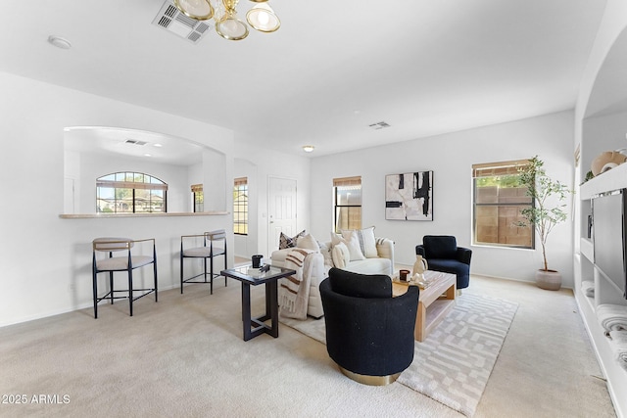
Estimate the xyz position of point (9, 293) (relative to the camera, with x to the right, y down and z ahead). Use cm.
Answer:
(-322, 89, 285)

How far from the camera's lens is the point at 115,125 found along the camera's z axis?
3523 mm

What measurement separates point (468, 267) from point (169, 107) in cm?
473

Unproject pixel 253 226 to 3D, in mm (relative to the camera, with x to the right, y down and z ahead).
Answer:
(-1423, 417, 6359)

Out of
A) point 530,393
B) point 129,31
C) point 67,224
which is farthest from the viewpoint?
point 67,224

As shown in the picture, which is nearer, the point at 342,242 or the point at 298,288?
the point at 298,288

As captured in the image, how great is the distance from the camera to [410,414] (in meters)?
1.62

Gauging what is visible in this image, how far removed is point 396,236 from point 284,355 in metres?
4.19

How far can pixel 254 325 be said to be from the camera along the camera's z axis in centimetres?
277

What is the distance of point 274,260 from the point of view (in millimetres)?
3320

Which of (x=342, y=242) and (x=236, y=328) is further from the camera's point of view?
(x=342, y=242)

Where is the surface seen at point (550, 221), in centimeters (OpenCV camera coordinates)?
(363, 20, 413)

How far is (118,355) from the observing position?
227 cm

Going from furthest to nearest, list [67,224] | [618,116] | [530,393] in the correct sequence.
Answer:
[67,224] → [618,116] → [530,393]

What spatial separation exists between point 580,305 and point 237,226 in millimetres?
6442

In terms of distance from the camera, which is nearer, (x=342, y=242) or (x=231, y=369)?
(x=231, y=369)

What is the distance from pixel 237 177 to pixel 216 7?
209 inches

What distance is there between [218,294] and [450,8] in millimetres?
4048

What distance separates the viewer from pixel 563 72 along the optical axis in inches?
113

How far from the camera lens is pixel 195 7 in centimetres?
158

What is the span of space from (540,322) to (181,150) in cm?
695

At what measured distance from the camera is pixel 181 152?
648 cm

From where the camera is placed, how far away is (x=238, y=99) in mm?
3527
